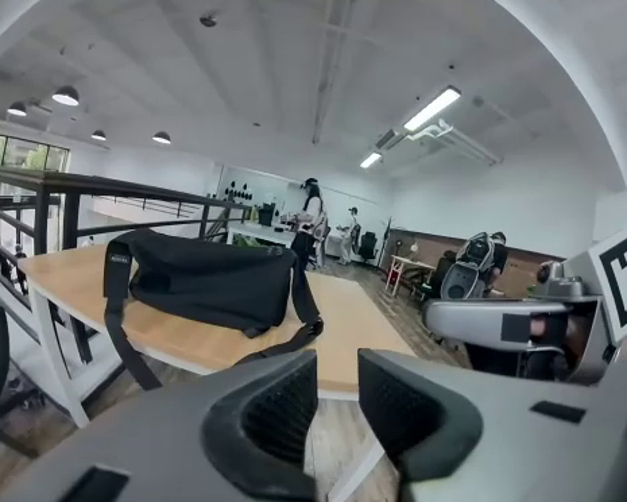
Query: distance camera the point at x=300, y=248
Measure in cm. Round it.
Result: 281 cm
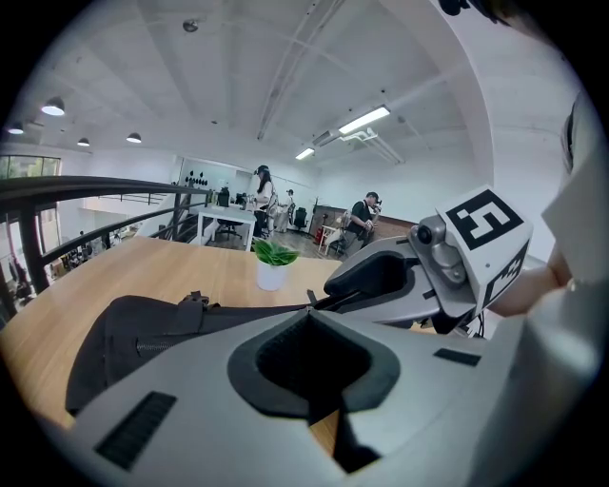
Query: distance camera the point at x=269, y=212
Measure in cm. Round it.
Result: 242 cm
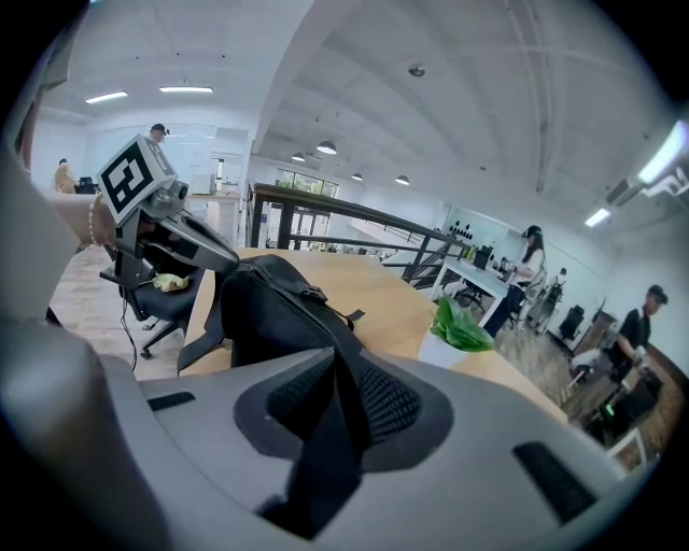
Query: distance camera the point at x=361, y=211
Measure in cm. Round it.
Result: 97 cm
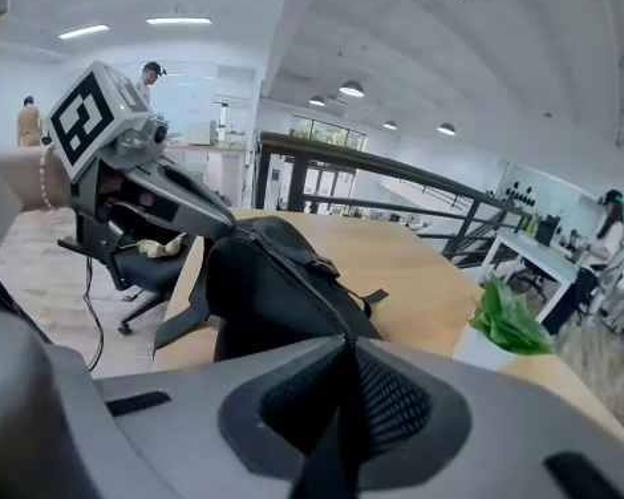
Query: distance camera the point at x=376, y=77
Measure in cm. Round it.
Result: 413 cm
